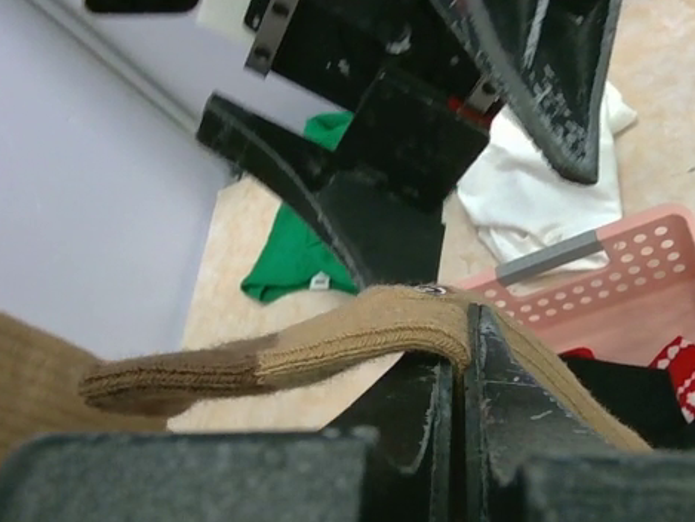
How far into the scene is the spot at [677, 332], counting from the camera in meters? Number only. -> 0.429
Distance between the spot at [677, 332] and the spot at [575, 88] please
Answer in meters. Number only. -> 0.328
What is the Euclidean distance between the spot at [303, 98] and the spot at [369, 63] in meters? Number only. -> 0.713
Determine whether the spot at [636, 92] is located at a distance greater than 0.74 meters from the camera. (yes/no) -> No.
how far away is the spot at [636, 92] from the spot at [551, 329]
Answer in meters. Number only. -> 0.260
